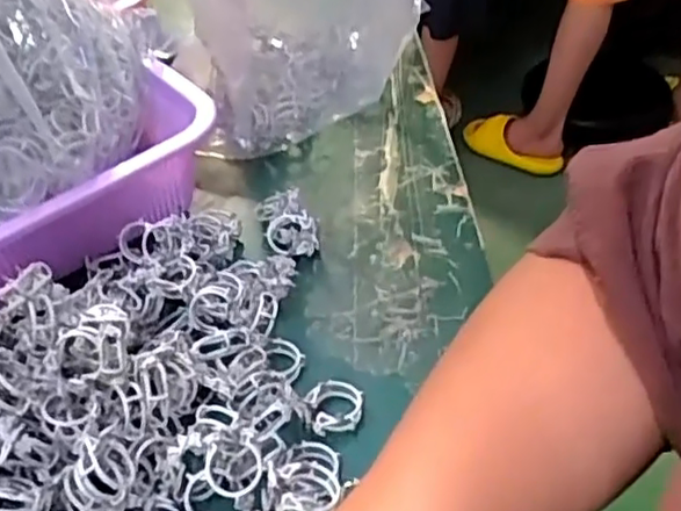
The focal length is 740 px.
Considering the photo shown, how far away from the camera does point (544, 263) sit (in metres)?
0.332

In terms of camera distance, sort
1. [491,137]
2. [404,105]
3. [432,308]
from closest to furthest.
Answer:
[432,308] < [404,105] < [491,137]

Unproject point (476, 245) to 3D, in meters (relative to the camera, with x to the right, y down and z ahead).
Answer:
(0.079, -0.006, 0.438)

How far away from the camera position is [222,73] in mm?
492

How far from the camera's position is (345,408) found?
363 mm

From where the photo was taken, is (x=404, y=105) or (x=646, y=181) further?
(x=404, y=105)

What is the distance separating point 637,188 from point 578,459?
0.108 m

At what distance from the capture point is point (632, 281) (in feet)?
0.959

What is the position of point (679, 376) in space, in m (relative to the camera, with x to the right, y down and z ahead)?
(0.128, 0.046, 0.292)

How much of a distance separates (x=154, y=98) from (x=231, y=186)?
7.6 centimetres

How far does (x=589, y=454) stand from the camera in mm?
291

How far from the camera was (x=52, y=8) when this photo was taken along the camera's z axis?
39.5 cm

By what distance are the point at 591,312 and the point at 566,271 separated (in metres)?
0.022

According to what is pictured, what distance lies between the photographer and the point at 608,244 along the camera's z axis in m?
0.296

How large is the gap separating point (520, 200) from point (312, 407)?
1.345m

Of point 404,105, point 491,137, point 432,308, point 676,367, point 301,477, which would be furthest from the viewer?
point 491,137

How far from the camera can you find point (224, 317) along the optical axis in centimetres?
38.6

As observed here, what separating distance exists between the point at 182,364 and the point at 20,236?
11.1 centimetres

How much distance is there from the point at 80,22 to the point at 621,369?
33.5cm

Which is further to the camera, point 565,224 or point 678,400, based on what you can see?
point 565,224

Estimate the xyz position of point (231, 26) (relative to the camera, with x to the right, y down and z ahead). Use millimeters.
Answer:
(-70, -148, 472)

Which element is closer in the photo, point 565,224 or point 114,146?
point 565,224

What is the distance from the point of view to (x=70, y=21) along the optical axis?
401 mm
